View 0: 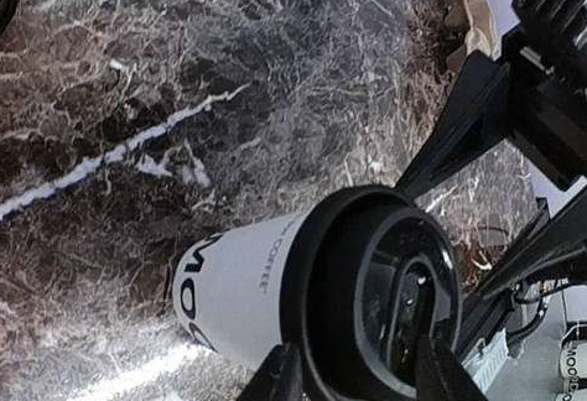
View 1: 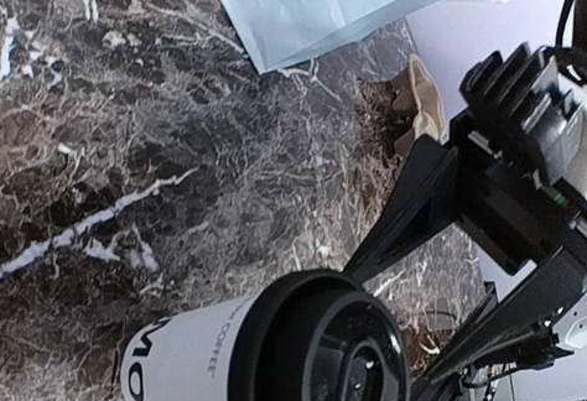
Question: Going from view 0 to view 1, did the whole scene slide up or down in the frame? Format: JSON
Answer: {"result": "down"}

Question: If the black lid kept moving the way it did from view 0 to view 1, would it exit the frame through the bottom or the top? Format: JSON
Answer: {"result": "the bottom"}

